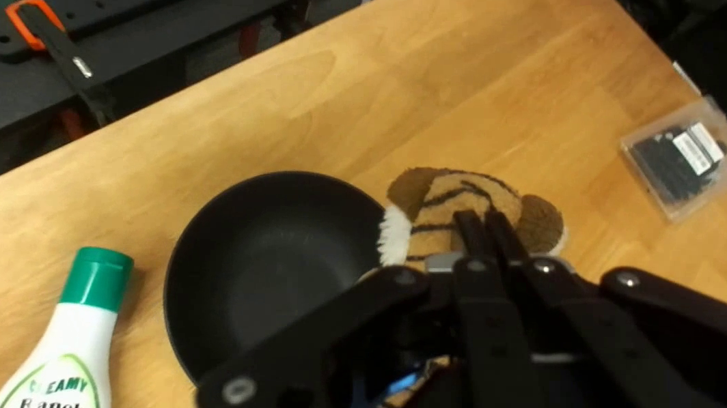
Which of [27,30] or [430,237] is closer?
[430,237]

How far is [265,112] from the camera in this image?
1.471ft

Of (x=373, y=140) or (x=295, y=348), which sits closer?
(x=295, y=348)

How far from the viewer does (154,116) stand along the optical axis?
1.362 feet

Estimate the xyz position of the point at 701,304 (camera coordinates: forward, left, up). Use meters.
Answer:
(0.107, -0.074, -0.022)

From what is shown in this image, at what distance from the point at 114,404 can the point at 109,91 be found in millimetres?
227

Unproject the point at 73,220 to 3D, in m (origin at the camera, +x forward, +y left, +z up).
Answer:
(0.369, 0.206, -0.011)

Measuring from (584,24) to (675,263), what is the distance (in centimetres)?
32.1

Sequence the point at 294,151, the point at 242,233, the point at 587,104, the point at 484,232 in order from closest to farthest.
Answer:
the point at 484,232
the point at 242,233
the point at 294,151
the point at 587,104

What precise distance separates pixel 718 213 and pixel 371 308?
2.091 ft

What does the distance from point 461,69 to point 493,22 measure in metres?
0.09

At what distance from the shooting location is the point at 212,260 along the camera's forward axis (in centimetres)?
36.1

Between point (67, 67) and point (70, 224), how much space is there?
0.12 meters

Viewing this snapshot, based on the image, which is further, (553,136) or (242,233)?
(553,136)

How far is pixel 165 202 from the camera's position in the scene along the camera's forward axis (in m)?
0.39

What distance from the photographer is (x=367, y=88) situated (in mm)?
492

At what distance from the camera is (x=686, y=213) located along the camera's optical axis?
563 millimetres

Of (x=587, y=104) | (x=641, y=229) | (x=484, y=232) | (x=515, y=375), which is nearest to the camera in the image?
(x=515, y=375)

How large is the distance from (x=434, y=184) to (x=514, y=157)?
0.36 metres

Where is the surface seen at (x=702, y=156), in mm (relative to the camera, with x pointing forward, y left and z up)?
(601, -420, 59)

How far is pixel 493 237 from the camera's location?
0.15 m

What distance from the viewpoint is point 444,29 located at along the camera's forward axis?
0.56 metres

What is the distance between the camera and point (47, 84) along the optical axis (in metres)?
0.40
